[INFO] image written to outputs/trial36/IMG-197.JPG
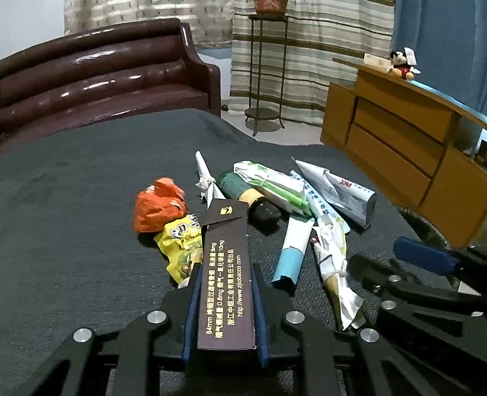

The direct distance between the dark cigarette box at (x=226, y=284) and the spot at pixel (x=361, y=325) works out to 10.3cm.
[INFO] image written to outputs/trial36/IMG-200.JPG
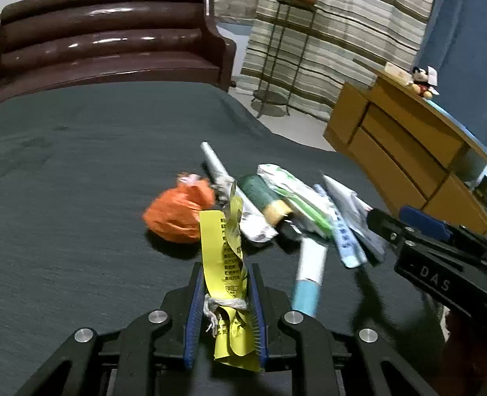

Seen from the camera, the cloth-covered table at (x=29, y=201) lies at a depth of 15.5cm.
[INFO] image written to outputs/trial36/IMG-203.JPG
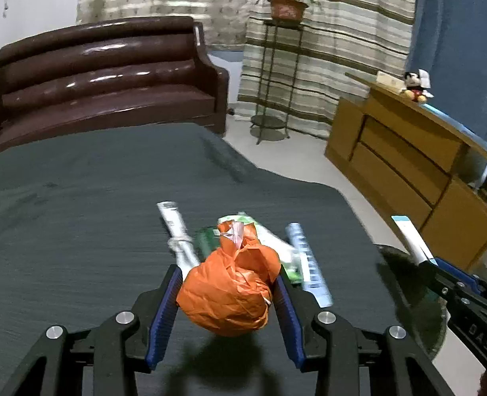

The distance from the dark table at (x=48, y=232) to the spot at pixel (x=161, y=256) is 13.4cm.
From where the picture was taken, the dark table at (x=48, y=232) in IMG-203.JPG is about 19.8cm away.
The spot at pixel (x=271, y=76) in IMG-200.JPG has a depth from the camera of 184.7cm.
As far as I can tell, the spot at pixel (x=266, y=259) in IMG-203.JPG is 10.5cm from the camera.
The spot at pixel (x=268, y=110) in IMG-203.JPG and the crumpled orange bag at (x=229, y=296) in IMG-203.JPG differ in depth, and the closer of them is the crumpled orange bag at (x=229, y=296) in IMG-203.JPG.
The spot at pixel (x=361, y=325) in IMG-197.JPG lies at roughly 13.0cm from the camera.
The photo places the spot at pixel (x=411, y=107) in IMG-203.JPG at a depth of 88.7cm.
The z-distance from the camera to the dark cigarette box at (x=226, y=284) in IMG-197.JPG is 9.5cm.
